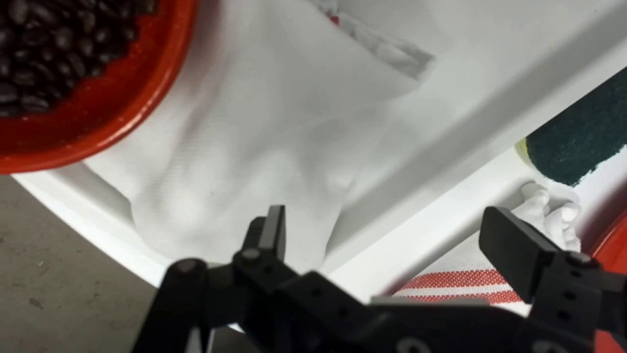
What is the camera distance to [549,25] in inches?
7.12

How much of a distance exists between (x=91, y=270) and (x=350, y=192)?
1.232m

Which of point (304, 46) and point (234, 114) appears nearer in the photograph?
point (304, 46)

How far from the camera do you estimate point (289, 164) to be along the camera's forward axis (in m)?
0.174

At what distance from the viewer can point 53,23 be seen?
0.146m

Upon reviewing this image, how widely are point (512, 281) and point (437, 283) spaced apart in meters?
0.109

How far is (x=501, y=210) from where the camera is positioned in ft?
0.493

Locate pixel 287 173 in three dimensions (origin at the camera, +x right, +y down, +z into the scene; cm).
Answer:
(-1.3, -0.2, 17.6)

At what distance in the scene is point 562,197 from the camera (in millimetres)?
232

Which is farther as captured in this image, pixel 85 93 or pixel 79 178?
pixel 79 178

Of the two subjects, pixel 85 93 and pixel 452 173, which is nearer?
pixel 85 93

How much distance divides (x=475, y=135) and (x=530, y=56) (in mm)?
49

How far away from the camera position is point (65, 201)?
0.184 m

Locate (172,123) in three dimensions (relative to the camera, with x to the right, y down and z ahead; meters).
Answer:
(-0.067, -0.025, 0.170)

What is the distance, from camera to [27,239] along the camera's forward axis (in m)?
1.072

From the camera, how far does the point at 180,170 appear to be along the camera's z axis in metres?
0.166

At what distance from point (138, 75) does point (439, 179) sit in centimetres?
15.1

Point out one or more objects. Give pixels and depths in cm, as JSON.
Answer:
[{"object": "green sponge", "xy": [577, 132], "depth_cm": 19.4}]
